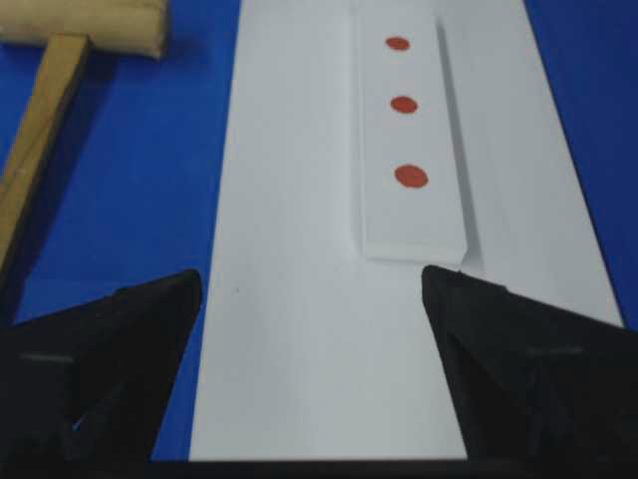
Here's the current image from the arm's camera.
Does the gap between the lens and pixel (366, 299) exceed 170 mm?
yep
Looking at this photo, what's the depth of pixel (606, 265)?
around 383 mm
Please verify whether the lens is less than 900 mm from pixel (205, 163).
yep
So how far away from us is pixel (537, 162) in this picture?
around 422 mm
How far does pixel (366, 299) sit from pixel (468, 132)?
around 153 mm
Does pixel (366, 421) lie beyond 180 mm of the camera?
yep
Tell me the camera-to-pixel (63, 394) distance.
around 86 mm
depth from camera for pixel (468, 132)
around 435 mm
